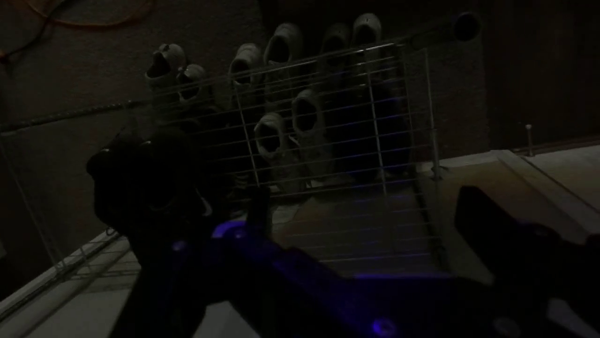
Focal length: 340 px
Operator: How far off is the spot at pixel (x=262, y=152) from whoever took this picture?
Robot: 107.0 cm
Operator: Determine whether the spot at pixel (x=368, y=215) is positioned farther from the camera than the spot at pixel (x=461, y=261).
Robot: Yes
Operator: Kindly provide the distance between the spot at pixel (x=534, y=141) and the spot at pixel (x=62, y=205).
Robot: 193.1 cm
